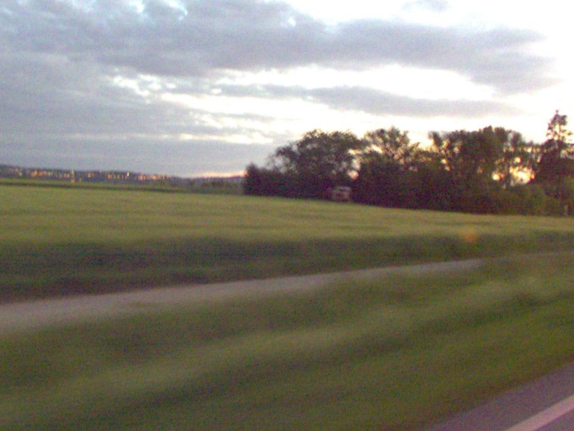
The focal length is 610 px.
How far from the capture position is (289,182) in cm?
7781

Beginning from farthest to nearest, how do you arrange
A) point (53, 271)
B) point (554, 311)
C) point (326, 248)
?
1. point (326, 248)
2. point (53, 271)
3. point (554, 311)

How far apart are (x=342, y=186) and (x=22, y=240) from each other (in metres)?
61.3

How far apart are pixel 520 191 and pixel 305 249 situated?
68932mm

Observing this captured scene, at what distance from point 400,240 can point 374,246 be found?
1804mm

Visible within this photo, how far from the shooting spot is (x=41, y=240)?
1372 cm

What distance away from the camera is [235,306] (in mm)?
10010

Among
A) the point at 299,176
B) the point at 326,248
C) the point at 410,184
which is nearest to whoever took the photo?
the point at 326,248

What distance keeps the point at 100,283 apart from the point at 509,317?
7.82 m

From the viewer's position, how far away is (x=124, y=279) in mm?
13081

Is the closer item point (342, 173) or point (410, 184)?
point (410, 184)

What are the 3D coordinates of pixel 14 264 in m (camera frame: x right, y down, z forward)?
(-5.80, 1.01, 12.35)

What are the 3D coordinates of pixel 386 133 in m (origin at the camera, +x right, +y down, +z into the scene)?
(12.19, -9.90, 78.20)

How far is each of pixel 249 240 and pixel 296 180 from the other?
6052 cm

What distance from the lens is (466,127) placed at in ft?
247

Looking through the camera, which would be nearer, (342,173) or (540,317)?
(540,317)

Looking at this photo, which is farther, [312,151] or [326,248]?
[312,151]

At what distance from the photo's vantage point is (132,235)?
1665 centimetres

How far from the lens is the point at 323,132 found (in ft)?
261

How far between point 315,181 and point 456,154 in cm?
1691

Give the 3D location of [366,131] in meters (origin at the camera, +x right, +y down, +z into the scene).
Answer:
(10.09, -10.55, 81.11)

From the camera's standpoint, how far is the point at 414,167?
8042cm

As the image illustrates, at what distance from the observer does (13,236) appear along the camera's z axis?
13685 millimetres
